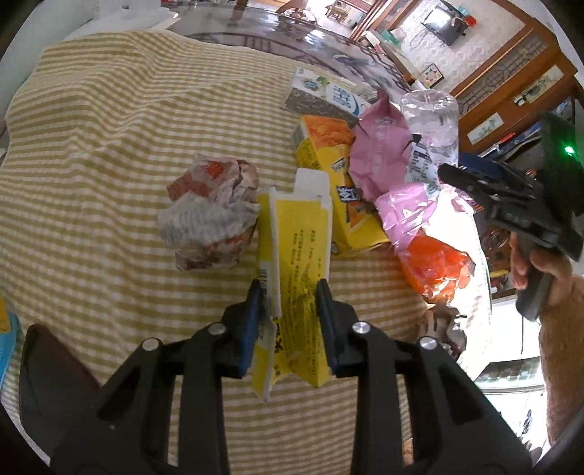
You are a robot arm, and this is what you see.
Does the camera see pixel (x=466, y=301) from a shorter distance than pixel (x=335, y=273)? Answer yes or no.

No

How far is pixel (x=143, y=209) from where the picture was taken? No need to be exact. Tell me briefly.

About 14 cm from the camera.

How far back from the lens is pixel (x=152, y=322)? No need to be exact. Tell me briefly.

Roughly 12 cm from the viewpoint.

